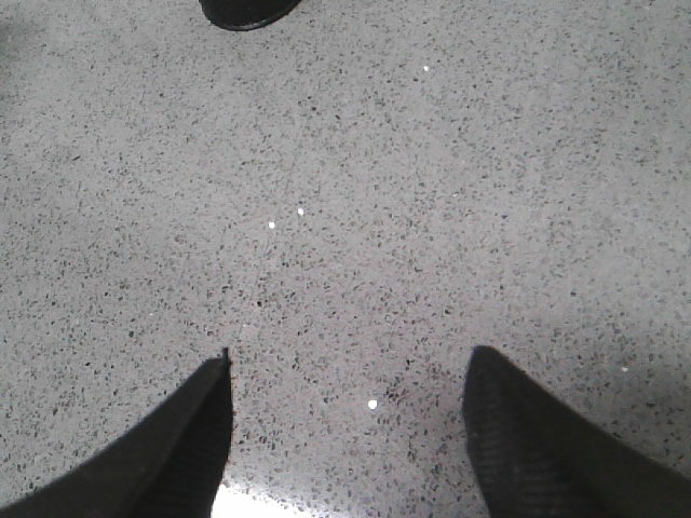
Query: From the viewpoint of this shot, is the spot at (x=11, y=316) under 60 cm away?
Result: Yes.
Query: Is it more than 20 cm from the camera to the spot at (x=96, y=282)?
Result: Yes.
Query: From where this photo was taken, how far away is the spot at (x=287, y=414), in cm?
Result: 25.0
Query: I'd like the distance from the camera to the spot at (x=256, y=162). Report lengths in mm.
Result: 314
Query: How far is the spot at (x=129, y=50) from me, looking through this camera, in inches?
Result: 15.0
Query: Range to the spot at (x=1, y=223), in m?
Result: 0.345
